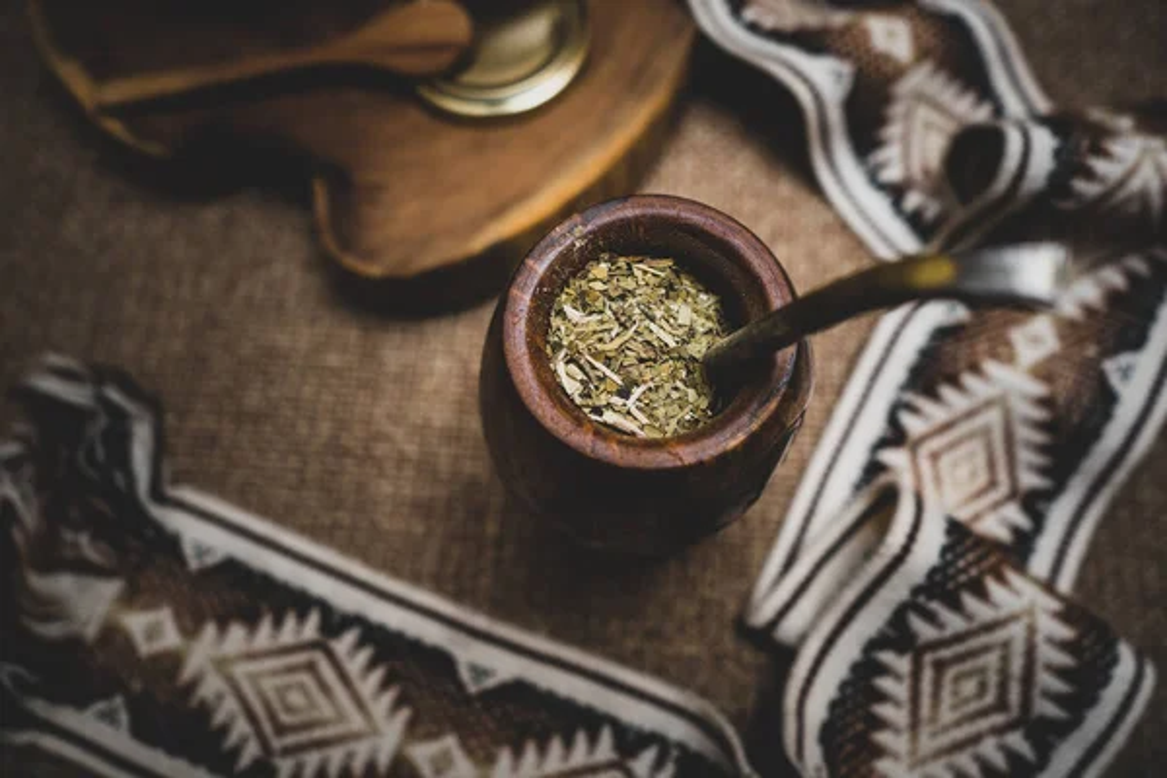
Depth ordering question: the spot at 685,471 in front of the spot at 938,286 relative to the camera? True or false?
False.
Estimate the true distance between the metal bombilla straw near 897,286 and the spot at 938,286.
Roughly 1.6 centimeters.
Who's farther from the camera here, the spot at 596,224 or the metal bombilla straw?
The spot at 596,224.
Depth of the spot at 646,498 from the viewer?
Roughly 40.3 centimeters.
In three-dimensional space, how far apart are the spot at 596,224 and the spot at 685,471?
Roughly 8.4 centimeters.
